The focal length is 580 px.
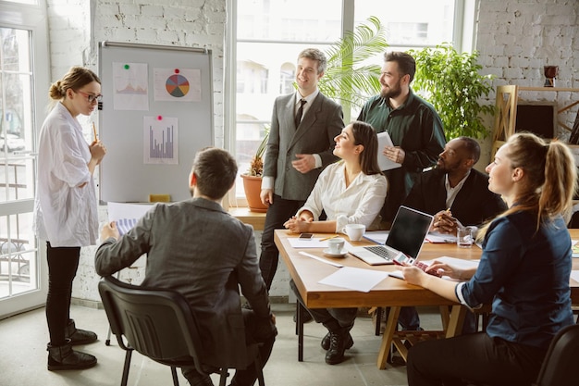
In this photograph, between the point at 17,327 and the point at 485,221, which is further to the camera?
the point at 17,327

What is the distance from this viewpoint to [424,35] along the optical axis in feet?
14.4

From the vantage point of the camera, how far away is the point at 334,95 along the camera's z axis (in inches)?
157

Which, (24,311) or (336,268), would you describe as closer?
(336,268)

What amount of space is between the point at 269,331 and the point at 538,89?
2.75 m

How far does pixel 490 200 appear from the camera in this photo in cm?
316

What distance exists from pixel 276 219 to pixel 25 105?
1.79 meters

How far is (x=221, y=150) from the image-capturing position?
2.08 meters

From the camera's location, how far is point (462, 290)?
6.54 feet

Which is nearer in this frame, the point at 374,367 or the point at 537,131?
the point at 374,367

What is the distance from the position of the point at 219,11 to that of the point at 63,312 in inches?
81.4

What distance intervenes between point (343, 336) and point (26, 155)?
2.33m

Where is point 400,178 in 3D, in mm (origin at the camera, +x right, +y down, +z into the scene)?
(664, -89, 3488)

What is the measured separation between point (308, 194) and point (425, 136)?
0.79 metres

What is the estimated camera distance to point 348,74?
4.04m

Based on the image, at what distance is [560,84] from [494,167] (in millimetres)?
2578

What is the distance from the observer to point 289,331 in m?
3.63

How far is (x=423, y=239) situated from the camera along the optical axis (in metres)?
2.40

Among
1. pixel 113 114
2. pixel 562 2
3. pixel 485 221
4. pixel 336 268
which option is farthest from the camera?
pixel 562 2

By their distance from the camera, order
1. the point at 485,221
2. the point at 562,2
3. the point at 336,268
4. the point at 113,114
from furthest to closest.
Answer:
the point at 562,2 → the point at 113,114 → the point at 485,221 → the point at 336,268

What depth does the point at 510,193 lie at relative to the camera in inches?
79.7

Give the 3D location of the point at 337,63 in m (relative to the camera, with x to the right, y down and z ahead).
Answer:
(0.34, -0.91, 4.09)

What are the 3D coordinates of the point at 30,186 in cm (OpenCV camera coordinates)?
(-172, -4, 386)
